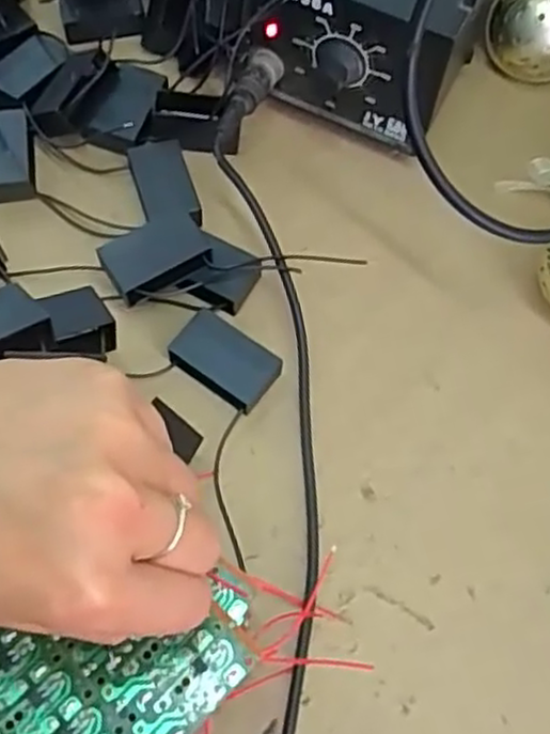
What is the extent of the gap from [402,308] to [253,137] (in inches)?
5.24

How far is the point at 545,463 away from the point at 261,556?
143mm

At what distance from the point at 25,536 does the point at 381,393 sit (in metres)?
0.222

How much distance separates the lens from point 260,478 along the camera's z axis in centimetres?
36.1

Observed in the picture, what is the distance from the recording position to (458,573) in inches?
13.79

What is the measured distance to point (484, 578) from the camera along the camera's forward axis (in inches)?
13.78

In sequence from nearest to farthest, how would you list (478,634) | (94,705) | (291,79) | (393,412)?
(94,705) < (478,634) < (393,412) < (291,79)

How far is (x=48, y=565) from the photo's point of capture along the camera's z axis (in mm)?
192

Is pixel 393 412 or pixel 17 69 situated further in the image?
pixel 17 69

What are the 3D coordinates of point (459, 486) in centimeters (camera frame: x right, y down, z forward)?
(8.7, 5.6, 36.4)

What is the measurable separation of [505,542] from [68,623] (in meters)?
0.226

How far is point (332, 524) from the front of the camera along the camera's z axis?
35.3 cm

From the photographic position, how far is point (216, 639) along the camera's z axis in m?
0.276

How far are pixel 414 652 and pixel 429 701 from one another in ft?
0.064

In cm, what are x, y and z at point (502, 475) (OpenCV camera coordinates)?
(10.9, 5.1, 36.8)

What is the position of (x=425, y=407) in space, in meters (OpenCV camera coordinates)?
(0.074, 0.020, 0.379)

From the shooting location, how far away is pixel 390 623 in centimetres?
34.1

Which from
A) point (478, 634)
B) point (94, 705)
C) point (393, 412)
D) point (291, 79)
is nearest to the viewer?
point (94, 705)

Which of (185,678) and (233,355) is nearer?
(185,678)

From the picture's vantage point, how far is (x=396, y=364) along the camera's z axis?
387 millimetres

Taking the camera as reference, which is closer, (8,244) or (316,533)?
(316,533)

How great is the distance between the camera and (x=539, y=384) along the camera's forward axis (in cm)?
38.6
